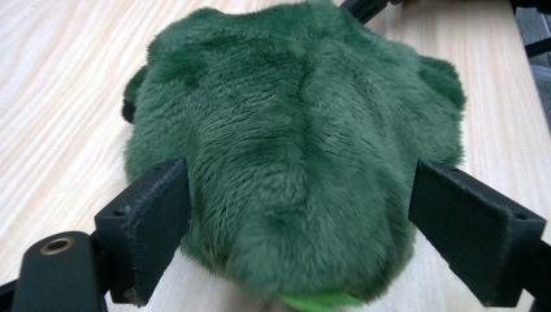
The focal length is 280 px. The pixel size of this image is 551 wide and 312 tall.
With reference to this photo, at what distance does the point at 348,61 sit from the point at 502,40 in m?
0.198

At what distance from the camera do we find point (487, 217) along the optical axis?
0.067 meters

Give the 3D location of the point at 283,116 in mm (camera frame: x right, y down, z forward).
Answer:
(3, -15, 106)

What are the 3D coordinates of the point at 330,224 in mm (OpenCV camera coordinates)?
(18, 22, 91)

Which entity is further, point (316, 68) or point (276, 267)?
point (316, 68)

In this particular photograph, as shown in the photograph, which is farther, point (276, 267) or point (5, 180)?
point (5, 180)

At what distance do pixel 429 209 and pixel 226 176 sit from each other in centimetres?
6.6

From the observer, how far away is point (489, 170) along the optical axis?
16.9 centimetres

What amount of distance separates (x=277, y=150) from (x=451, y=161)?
69 millimetres

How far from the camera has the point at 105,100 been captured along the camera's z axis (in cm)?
18.0

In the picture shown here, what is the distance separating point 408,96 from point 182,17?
0.611ft

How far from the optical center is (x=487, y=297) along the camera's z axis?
0.068 meters

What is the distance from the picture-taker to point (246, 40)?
0.106m

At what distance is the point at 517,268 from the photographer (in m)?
0.064

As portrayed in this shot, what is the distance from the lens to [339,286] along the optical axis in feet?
0.293

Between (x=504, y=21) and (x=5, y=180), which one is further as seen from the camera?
(x=504, y=21)

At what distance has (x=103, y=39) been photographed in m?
0.208
